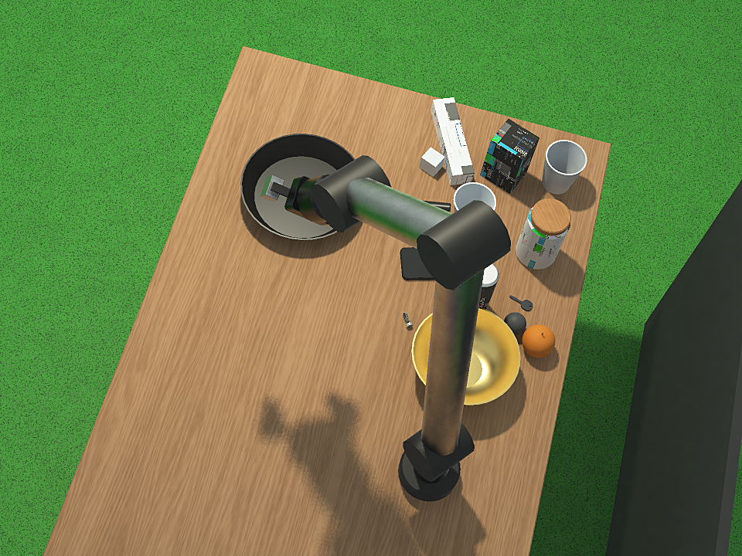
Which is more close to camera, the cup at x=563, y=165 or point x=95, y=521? point x=95, y=521
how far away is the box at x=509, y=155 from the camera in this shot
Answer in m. 2.4 meters
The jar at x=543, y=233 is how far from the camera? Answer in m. 2.3 meters
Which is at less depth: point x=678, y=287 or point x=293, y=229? point x=293, y=229
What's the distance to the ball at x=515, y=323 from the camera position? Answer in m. 2.3 meters
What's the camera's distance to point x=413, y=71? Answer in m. 3.5 meters
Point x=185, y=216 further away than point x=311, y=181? yep
